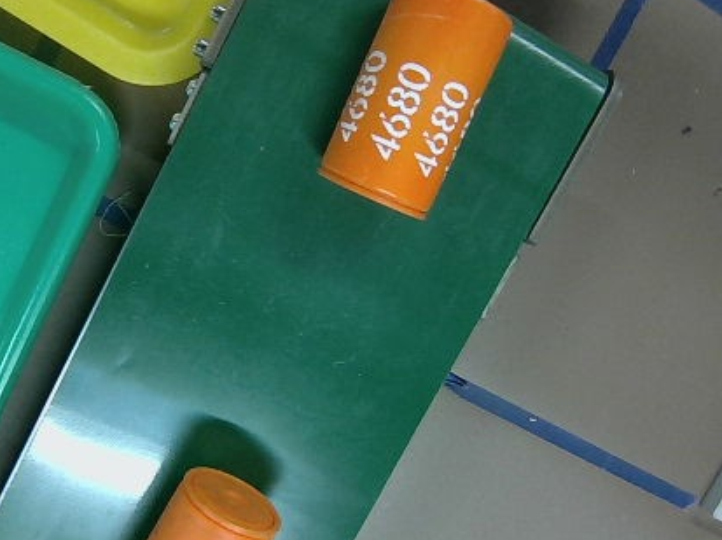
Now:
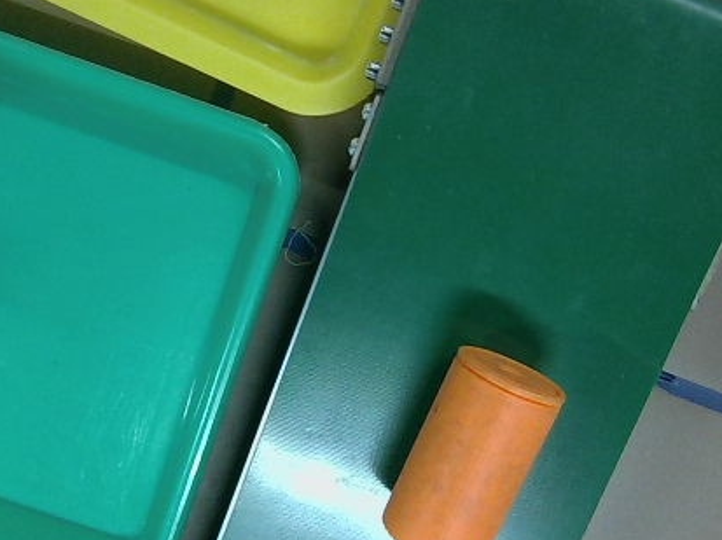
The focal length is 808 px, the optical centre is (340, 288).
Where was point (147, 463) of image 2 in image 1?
out of view
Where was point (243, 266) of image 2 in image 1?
[52, 230]
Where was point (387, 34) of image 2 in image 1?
[218, 12]
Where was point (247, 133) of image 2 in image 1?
[68, 93]
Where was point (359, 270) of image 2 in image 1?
[166, 246]
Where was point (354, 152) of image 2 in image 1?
[173, 127]
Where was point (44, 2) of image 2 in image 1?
out of view
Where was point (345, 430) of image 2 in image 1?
[137, 406]
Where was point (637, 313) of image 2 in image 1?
[430, 316]
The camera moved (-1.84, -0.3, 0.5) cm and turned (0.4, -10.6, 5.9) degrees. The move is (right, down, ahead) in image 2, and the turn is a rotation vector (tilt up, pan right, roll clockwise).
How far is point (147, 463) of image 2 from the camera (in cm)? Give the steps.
Match in image 1: out of view, so can't triangulate
Estimated depth ≈ 42.3 cm
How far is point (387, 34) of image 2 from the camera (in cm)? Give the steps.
Match in image 1: (218, 12)
Lens distortion: small
With the camera's turn undone = (218, 12) rotated by (-0.4, 10.6, -5.9) degrees = (341, 28)
Disparity in x = 341 − 387 = -46 px
Pixels from centre = 341 − 340 = 1 px
Depth = (focal length × move right − pixels from centre × move ahead) / disparity = (808 × (-1.84) − 1 × 0.5) / (-46) = (-1486.72 − 0.5) / (-46) = -1487.22 / (-46) = 32.3 cm
